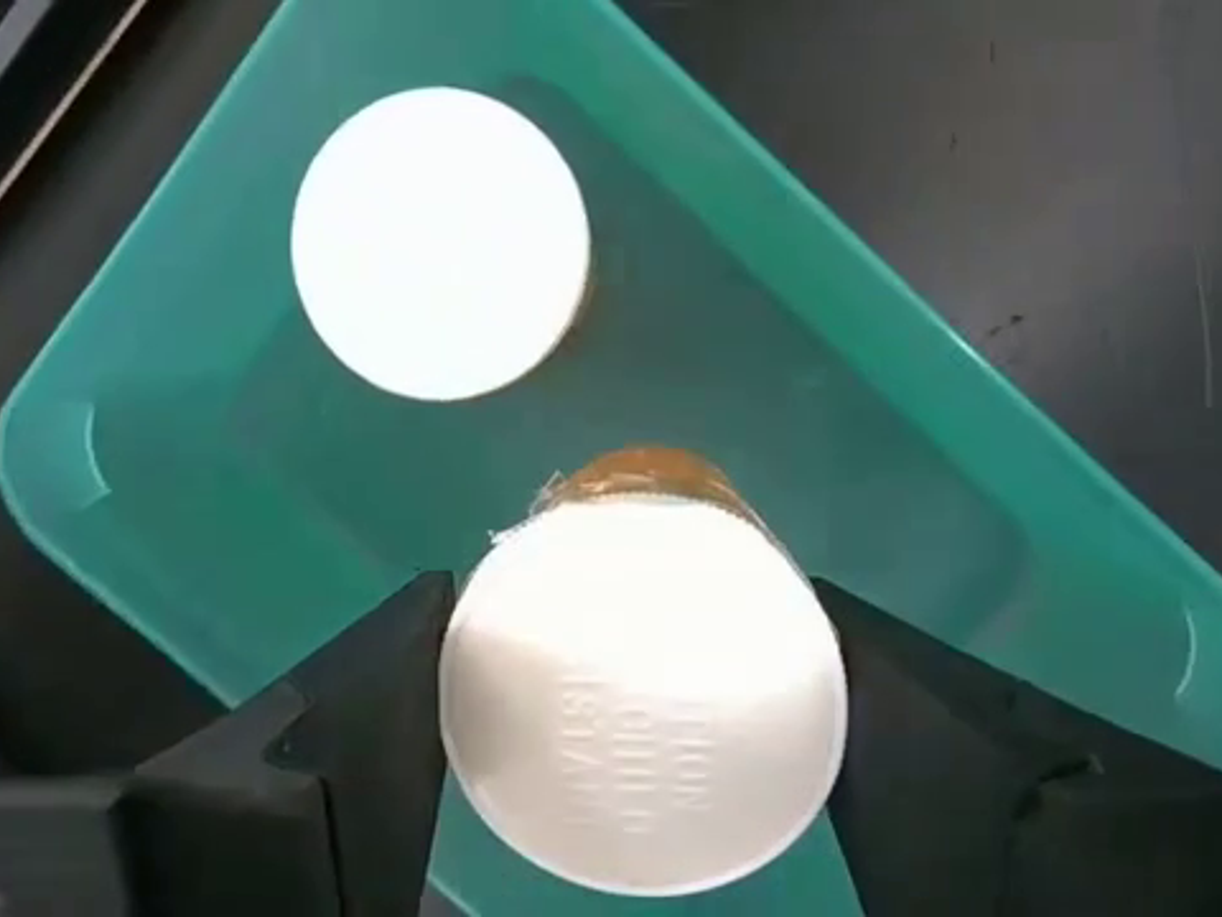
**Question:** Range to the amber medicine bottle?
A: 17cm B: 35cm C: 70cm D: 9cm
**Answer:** D

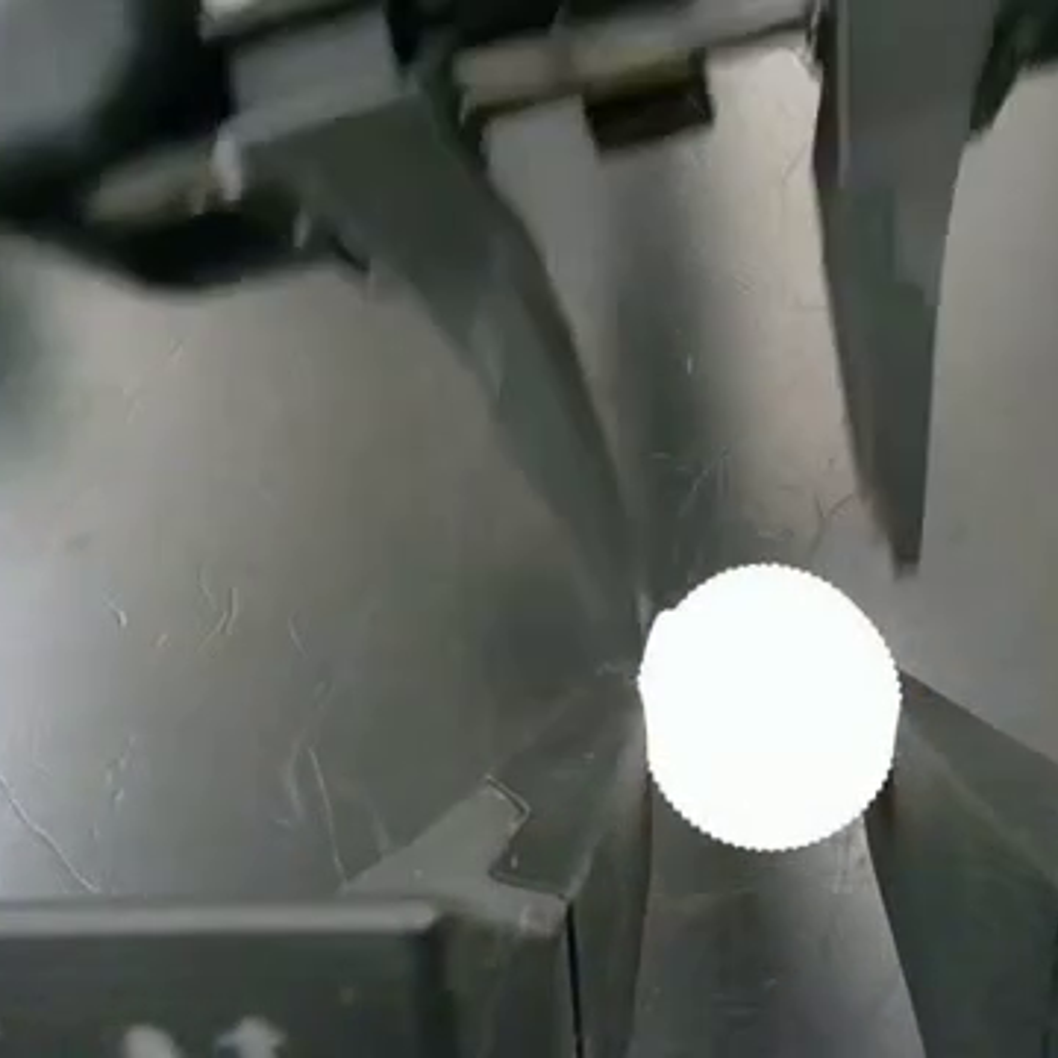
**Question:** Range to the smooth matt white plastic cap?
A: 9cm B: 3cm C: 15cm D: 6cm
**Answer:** A

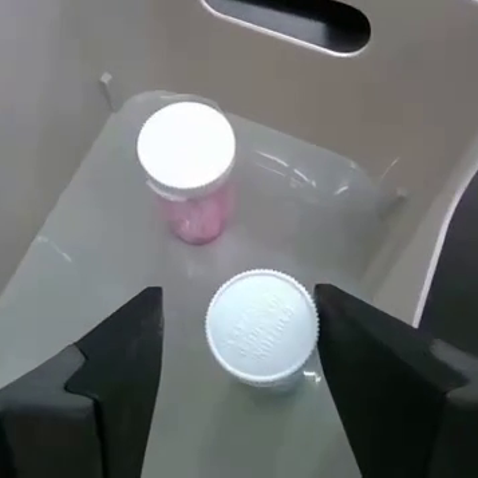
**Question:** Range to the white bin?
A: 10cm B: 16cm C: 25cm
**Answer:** B

